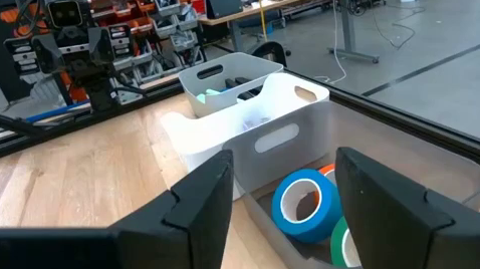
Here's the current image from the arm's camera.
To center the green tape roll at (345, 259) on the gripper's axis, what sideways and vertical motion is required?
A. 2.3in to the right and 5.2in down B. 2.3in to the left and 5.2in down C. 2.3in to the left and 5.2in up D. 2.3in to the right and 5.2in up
A
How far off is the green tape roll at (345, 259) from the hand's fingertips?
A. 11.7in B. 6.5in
B
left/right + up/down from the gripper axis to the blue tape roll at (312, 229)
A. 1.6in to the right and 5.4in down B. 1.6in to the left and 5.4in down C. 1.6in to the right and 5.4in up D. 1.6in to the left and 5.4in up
A
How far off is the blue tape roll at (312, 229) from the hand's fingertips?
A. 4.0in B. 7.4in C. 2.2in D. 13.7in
B
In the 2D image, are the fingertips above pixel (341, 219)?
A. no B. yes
B
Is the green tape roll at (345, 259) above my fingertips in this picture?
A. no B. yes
A
